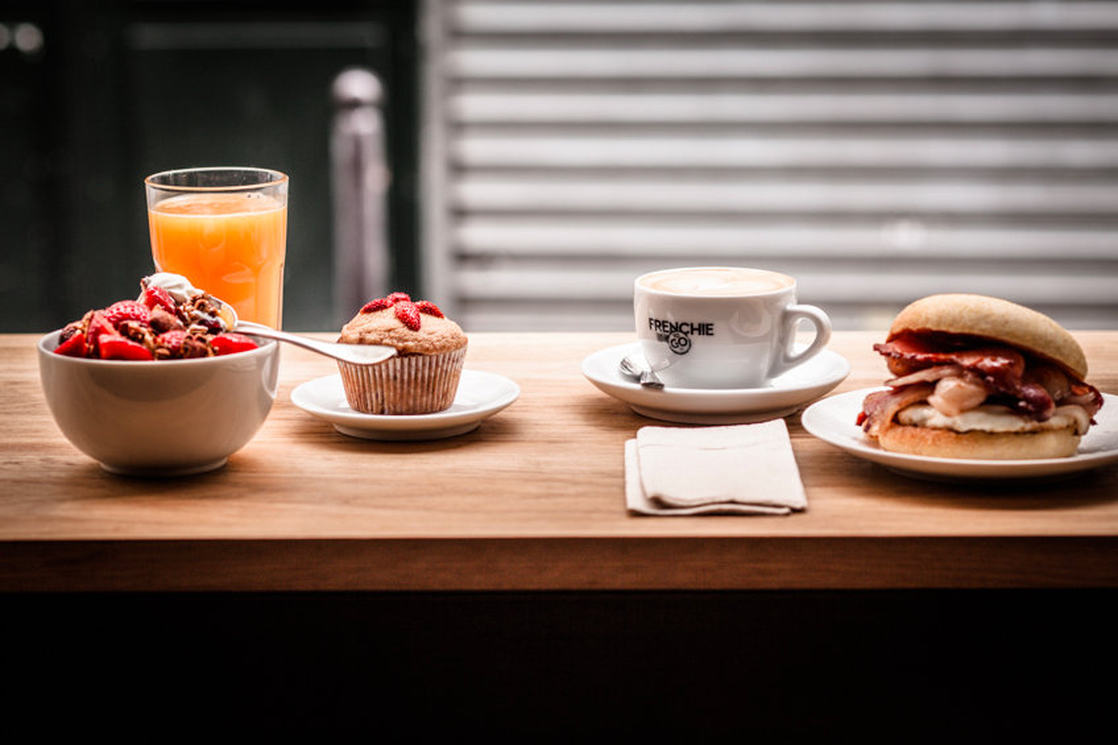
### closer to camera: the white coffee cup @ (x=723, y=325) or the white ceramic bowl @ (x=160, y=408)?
white ceramic bowl

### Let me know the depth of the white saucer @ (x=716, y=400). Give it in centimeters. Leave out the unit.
93.2

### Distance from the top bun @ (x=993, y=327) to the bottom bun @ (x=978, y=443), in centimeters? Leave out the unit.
6.5

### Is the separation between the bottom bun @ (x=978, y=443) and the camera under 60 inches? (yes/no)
yes

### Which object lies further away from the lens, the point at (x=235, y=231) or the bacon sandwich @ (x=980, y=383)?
point at (x=235, y=231)

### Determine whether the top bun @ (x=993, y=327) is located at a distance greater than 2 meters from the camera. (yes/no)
no

